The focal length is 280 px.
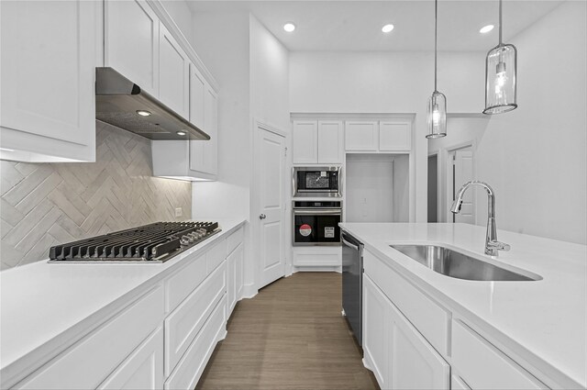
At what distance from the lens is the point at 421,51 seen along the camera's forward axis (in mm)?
4293

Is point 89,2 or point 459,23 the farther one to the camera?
point 459,23

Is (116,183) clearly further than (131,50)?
Yes

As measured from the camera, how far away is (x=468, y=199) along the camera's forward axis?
5070mm

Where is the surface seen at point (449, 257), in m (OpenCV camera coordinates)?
(0.93, 0.37, 1.68)

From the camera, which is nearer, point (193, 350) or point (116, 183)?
point (193, 350)

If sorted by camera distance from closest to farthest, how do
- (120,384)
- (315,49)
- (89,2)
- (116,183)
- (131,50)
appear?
1. (120,384)
2. (89,2)
3. (131,50)
4. (116,183)
5. (315,49)

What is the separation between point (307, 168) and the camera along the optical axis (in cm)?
427

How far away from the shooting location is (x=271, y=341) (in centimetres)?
230

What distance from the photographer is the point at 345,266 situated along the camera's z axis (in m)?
2.49

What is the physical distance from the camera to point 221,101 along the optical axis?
334 centimetres

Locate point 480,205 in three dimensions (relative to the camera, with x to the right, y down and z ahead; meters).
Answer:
(3.14, 0.17, 4.75)

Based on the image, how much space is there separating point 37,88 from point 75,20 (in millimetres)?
377

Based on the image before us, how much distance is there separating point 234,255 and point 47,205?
5.10ft

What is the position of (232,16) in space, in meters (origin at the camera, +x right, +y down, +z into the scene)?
(-0.72, -2.10, 3.33)

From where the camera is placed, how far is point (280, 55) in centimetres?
401

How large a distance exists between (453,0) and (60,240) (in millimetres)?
4227

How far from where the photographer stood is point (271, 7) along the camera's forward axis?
327cm

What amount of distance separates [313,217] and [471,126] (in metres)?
3.16

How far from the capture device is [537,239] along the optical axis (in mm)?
1791

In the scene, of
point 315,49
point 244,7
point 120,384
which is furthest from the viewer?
point 315,49

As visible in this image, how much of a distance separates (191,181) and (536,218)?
14.0 feet

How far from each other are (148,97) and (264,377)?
1820 mm
